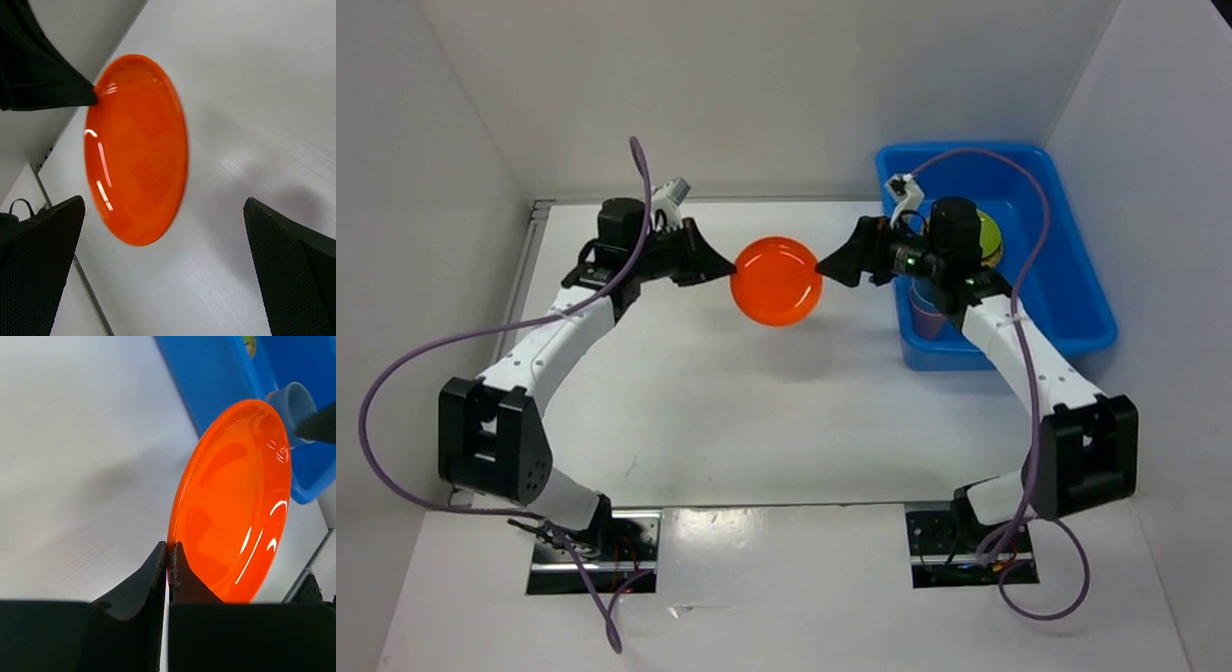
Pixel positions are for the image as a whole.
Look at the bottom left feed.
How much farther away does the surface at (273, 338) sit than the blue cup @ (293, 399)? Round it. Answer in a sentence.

It's 9 inches farther away.

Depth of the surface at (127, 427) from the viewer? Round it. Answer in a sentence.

The surface at (127, 427) sits about 17 inches away.

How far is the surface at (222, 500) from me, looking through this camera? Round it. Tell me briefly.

About 8 inches from the camera.

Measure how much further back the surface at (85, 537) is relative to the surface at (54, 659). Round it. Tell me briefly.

Something like 13 inches.

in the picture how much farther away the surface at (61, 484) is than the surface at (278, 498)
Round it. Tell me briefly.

Something like 4 inches.

